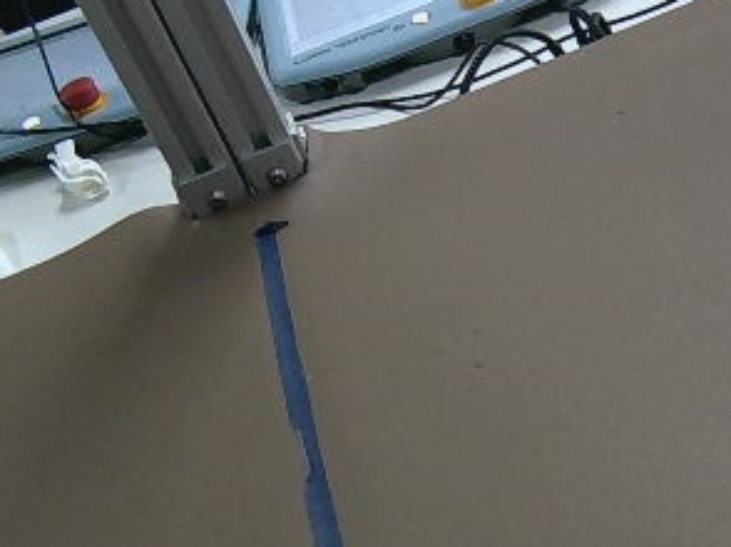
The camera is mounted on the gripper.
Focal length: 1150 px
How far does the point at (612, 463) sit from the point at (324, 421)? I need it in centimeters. I get 12.6 centimeters.
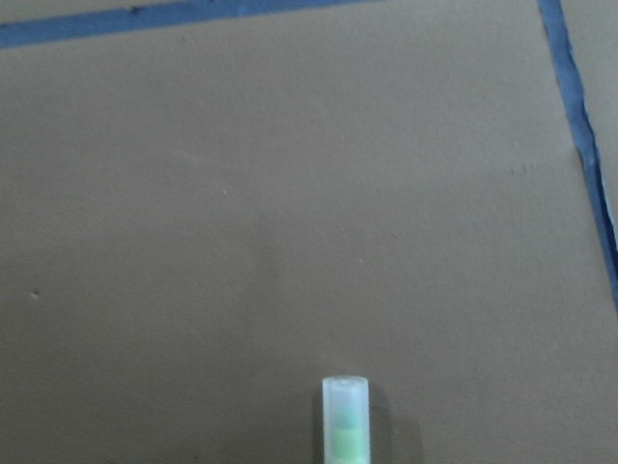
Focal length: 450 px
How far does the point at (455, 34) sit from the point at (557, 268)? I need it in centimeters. I get 10.2 centimeters.
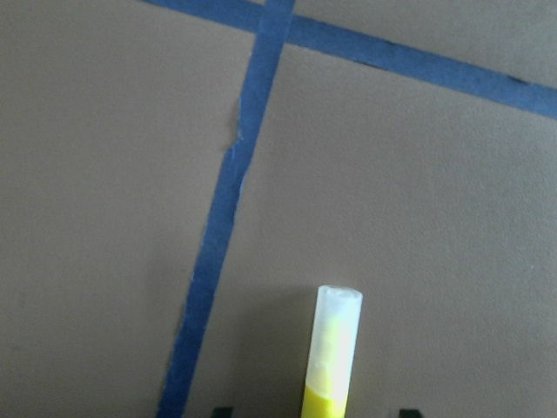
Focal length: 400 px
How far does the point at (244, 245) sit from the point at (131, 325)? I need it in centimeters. I get 5.3 centimeters.
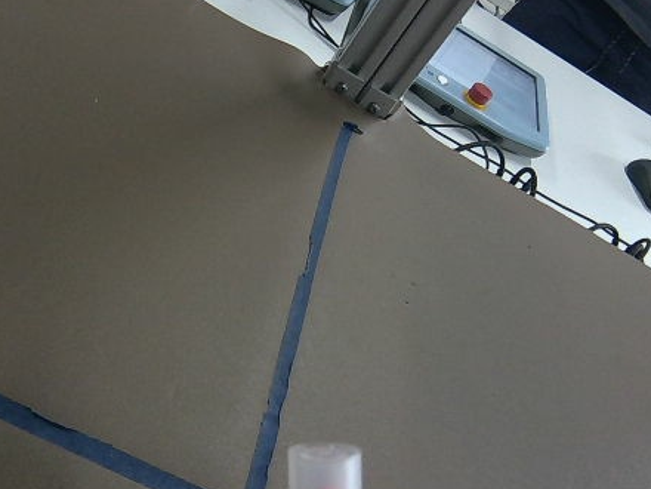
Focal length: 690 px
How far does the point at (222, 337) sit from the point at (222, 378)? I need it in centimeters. I get 2.5 centimeters.
